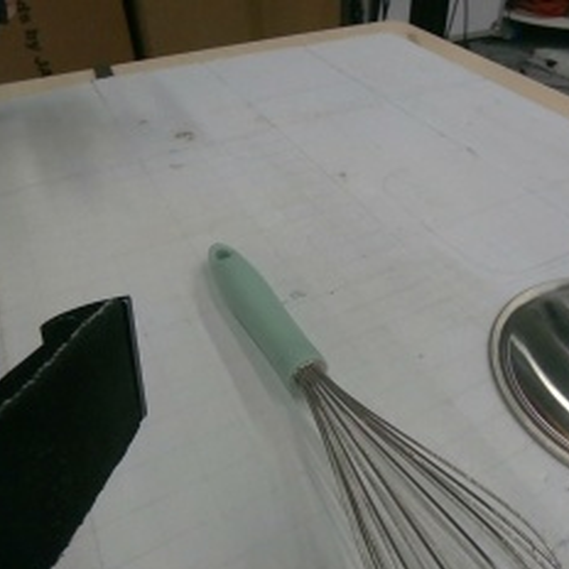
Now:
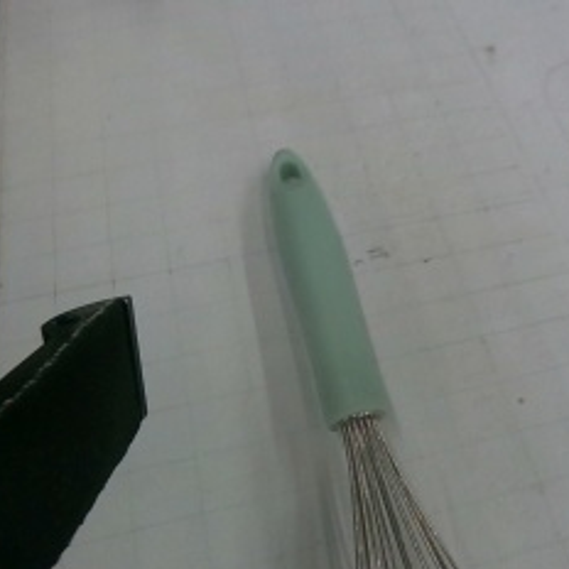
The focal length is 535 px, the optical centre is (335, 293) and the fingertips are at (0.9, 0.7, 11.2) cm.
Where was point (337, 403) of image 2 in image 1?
[288, 365]
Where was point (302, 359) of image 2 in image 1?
[259, 362]
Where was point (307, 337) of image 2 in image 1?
[258, 338]
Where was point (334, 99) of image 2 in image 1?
[243, 217]
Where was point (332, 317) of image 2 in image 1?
[273, 320]
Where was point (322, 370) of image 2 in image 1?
[273, 351]
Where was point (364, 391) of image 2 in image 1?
[304, 352]
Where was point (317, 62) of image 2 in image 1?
[226, 199]
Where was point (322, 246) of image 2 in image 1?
[257, 285]
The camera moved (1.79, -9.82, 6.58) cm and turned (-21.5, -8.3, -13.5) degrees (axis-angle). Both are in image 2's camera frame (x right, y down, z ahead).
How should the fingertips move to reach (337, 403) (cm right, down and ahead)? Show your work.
Match in image 1: (288, 365)
Lens distortion: small
Corrected for the turn = (288, 365) rotated by (21.5, 8.3, 13.5) degrees = (374, 159)
Disparity in y = 159 - 403 = -244 px
Pixels from centre = 159 - 293 = -134 px
Depth = (focal length * move down - pixels from centre * move ahead) / disparity = (535 * (-9.82) - (-134) * 6.58) / (-244) = (-5253.7 - (-881.72)) / (-244) = -4371.98 / (-244) = 17.9 cm
Right of the camera = (x - centre x) * depth / focal length = (337 - 335) * 17.9 / 535 = 0.1 cm
Down from the camera = (y - centre y) * depth / focal length = (403 - 293) * 17.9 / 535 = 3.7 cm
From the fingertips = (right, down, depth) - fingertips = (0.1, 3.7, 17.9) - (0.9, 0.7, 11.2) = (-0.8, 3.0, 6.7) cm
Between the fingers? no
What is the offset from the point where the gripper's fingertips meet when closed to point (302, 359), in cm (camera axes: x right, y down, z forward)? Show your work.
Match in image 1: (259, 362)
Lens distortion: small
Corrected for the turn = (259, 362) rotated by (21.5, 8.3, 13.5) degrees = (346, 149)
Disparity in y = 149 - 359 = -210 px
Pixels from centre = 149 - 293 = -144 px
Depth = (focal length * move down - pixels from centre * move ahead) / disparity = (535 * (-9.82) - (-144) * 6.58) / (-210) = (-5253.7 - (-947.52)) / (-210) = -4306.18 / (-210) = 20.5 cm
Right of the camera = (x - centre x) * depth / focal length = (302 - 335) * 20.5 / 535 = -1.3 cm
Down from the camera = (y - centre y) * depth / focal length = (359 - 293) * 20.5 / 535 = 2.5 cm
From the fingertips = (right, down, depth) - fingertips = (-1.3, 2.5, 20.5) - (0.9, 0.7, 11.2) = (-2.2, 1.8, 9.3) cm
Between the fingers? no
